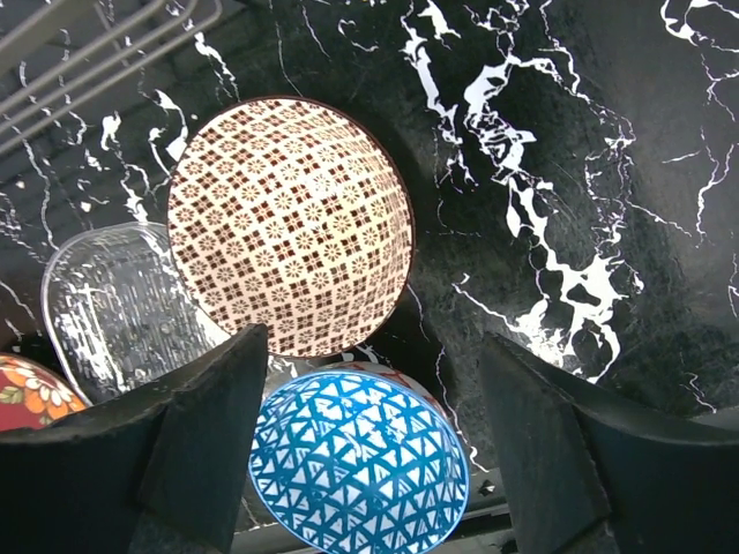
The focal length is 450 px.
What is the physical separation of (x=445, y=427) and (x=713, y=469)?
0.18 metres

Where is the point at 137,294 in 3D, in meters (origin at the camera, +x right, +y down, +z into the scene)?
(-0.156, 0.009, 0.297)

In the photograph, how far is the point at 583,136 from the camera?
0.22m

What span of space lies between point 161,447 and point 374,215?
125mm

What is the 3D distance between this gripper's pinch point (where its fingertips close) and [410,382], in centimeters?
8.6

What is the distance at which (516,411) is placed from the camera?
11.1 centimetres

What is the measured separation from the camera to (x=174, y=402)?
0.284 feet

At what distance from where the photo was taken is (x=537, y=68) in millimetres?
214

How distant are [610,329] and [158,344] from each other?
28.1cm

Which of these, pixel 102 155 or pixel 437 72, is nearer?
pixel 437 72

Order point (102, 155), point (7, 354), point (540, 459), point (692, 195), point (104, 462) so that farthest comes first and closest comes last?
point (7, 354)
point (102, 155)
point (692, 195)
point (540, 459)
point (104, 462)

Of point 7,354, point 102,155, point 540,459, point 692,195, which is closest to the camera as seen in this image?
point 540,459

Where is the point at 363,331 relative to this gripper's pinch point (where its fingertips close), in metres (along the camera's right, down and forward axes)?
(-0.003, 0.003, 0.055)

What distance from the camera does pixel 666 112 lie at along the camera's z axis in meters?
0.21

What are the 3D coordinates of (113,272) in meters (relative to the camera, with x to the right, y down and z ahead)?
(-0.172, -0.006, 0.296)

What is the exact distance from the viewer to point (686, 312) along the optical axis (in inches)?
9.12

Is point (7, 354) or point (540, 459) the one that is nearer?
point (540, 459)

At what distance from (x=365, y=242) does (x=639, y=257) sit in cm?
14.5

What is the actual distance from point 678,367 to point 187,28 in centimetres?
32.2

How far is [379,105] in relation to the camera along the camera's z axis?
234 millimetres

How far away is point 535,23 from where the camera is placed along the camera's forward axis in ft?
0.69

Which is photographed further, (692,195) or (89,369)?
(89,369)

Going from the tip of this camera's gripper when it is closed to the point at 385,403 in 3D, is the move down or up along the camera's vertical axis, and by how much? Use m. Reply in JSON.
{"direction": "down", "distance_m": 0.043}

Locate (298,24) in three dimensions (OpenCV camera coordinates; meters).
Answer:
(-0.039, -0.132, 0.230)

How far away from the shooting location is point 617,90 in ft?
0.69

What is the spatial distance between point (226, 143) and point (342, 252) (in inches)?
2.81

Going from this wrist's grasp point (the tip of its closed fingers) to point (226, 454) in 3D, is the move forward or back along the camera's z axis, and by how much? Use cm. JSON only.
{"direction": "back", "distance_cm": 3.8}
